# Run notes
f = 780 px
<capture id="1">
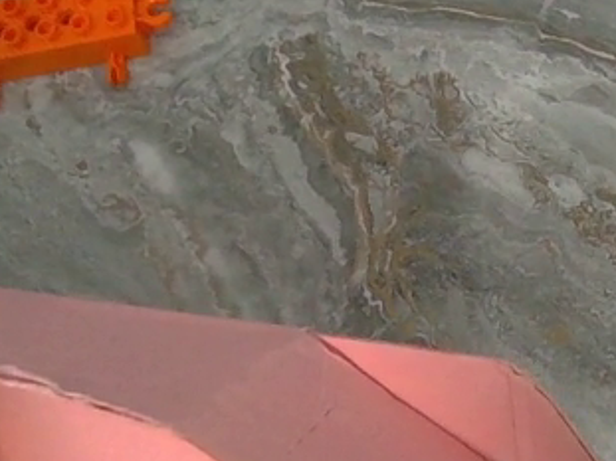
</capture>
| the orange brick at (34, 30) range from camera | 38.1 centimetres |
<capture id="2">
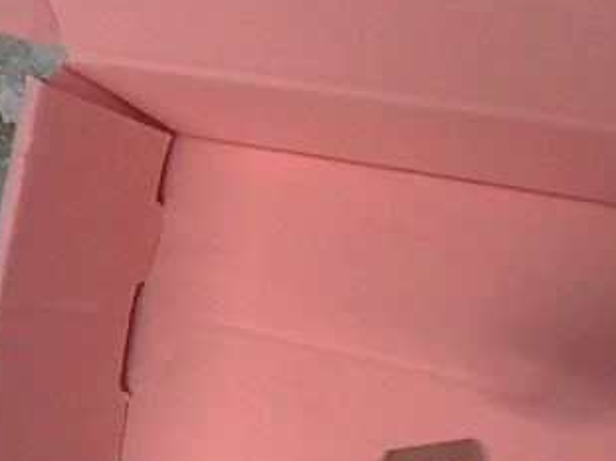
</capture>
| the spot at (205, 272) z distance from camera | 18.6 centimetres |
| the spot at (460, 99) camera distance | 12.6 centimetres |
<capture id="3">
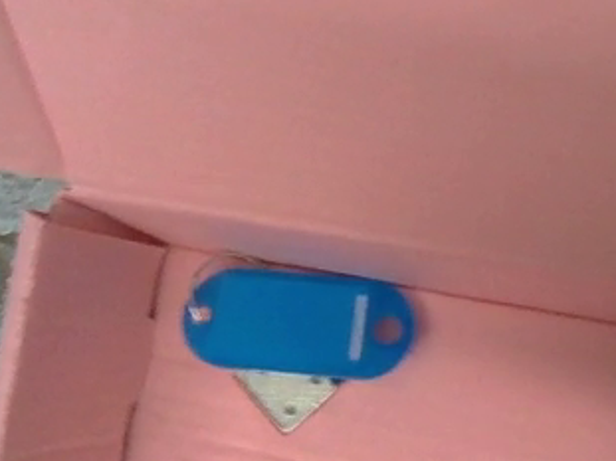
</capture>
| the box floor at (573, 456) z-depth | 15.2 centimetres |
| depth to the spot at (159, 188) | 13.7 centimetres |
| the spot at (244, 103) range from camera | 11.7 centimetres |
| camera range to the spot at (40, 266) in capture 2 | 16.2 centimetres |
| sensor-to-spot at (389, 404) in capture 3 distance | 16.4 centimetres |
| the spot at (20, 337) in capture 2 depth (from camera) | 16.0 centimetres |
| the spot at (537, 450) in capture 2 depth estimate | 15.3 centimetres |
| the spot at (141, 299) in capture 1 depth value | 35.2 centimetres |
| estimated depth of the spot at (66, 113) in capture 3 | 13.0 centimetres |
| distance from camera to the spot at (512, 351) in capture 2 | 15.7 centimetres |
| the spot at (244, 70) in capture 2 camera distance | 14.2 centimetres |
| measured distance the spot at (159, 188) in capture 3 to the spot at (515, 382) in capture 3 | 8.1 centimetres |
